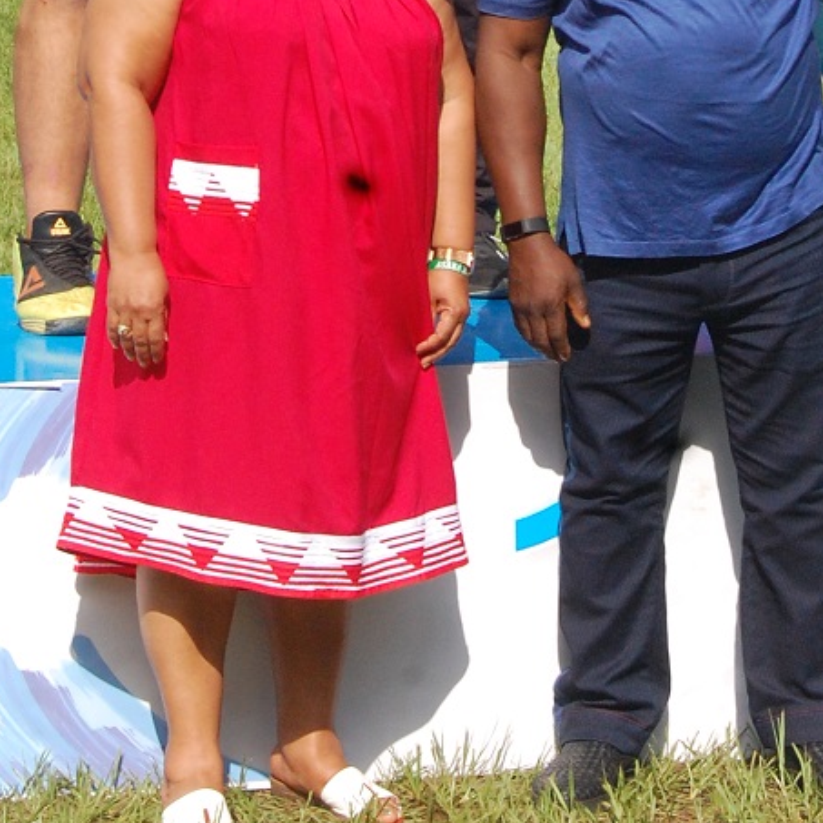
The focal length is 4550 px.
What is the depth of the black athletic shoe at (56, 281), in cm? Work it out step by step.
Edges: (55, 211), (55, 336)
True span across the line of sight: about 19.9 cm
Span in pixels = 336 - 211 = 125 px
Distance = focal length * true span / span in pixels = 4550 * 19.9 / 125 = 724.4 cm
